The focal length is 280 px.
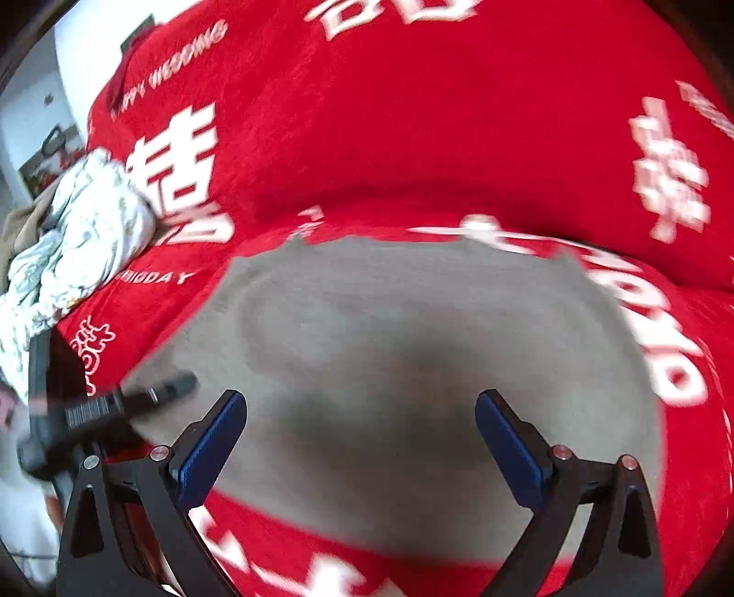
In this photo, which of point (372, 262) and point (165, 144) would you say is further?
point (165, 144)

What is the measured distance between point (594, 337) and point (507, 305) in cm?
8.8

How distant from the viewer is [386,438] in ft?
0.54

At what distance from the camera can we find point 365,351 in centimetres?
21.5

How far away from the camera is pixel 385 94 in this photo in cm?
26.2

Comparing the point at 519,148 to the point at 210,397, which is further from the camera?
the point at 519,148

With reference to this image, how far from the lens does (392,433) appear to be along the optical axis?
0.17 metres

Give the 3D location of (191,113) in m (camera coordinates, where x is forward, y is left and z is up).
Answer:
(0.363, 0.322, 0.382)

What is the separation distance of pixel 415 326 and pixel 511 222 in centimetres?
22.9

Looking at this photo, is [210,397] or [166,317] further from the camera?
[166,317]

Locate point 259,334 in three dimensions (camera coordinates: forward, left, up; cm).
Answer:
(24.3, 9.1, -1.8)

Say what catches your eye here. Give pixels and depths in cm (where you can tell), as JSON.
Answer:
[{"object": "grey knitted garment", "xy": [413, 358], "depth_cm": 20.3}, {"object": "crumpled white patterned cloth", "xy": [83, 239]}, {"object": "sofa", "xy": [413, 115], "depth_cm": 26.5}]

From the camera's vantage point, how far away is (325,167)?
0.33 m

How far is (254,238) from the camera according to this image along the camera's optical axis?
1.528ft

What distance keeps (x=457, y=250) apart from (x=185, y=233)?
541mm

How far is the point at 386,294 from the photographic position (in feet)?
0.85

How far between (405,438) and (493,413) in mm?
85

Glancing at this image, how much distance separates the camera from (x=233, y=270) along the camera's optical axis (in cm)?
32.0
